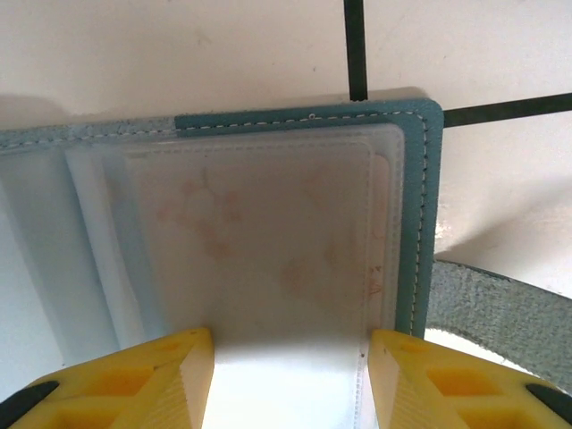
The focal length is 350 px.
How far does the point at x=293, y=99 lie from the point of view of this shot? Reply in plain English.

Somewhere near 7.9 cm.

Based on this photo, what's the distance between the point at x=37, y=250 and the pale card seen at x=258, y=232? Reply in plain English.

I'd say 5.6 cm.

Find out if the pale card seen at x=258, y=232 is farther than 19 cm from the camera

No.

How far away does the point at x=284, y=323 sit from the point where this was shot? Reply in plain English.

Close to 9.2 cm.

